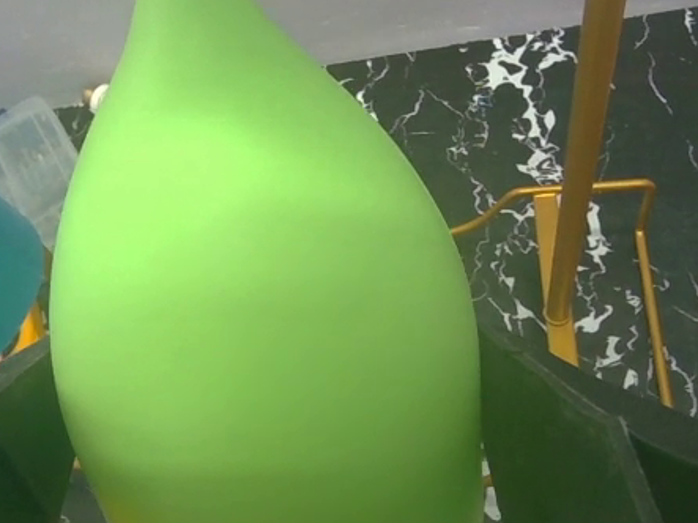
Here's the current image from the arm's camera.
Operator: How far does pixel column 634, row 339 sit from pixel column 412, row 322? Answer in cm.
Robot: I get 29.4 centimeters.
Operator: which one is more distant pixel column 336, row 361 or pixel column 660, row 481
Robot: Pixel column 336, row 361, it's more distant.
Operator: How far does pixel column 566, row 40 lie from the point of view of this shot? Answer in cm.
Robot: Depth: 48.2 centimeters.
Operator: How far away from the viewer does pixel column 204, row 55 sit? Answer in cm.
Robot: It's 9.0 centimeters away.
